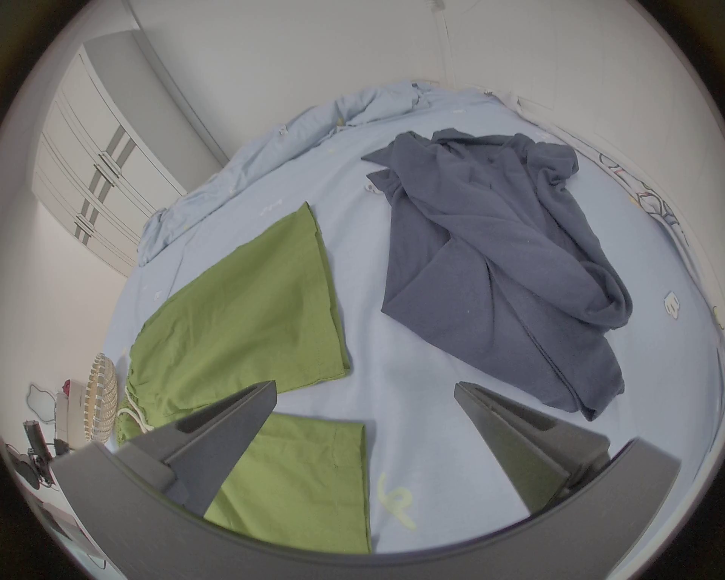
In camera coordinates, the surface at x=246, y=247 has a depth of 28.0 centimetres.
Taking depth into account, the surface at x=246, y=247 and the surface at x=360, y=210 are 18.6 centimetres apart.
Between the surface at x=401, y=281 and the surface at x=489, y=368, the object deeper in the scene is the surface at x=401, y=281.
The estimated distance from the surface at x=401, y=281 to the surface at x=335, y=130 is 57.0 centimetres.
Given the surface at x=302, y=120 and the surface at x=324, y=328, the farther one from the lens is the surface at x=302, y=120.
The actual distance between the surface at x=302, y=120 and the surface at x=324, y=328 is close to 64.5 centimetres.
